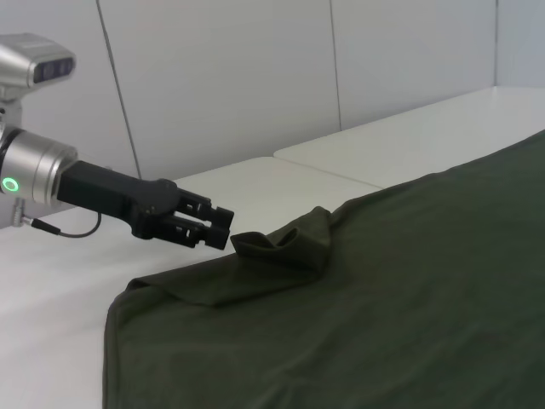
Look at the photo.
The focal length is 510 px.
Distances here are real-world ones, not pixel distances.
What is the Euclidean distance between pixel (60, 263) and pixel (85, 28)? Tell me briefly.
About 35.9 centimetres.

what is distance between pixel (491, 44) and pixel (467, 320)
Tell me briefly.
Best guess: 89.3 centimetres.

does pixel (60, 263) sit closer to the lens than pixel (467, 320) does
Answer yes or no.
no

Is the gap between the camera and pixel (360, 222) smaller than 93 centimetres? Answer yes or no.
yes

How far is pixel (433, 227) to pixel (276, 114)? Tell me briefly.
Roughly 45.9 centimetres in a straight line.

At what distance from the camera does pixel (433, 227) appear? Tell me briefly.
About 52.2 centimetres from the camera.

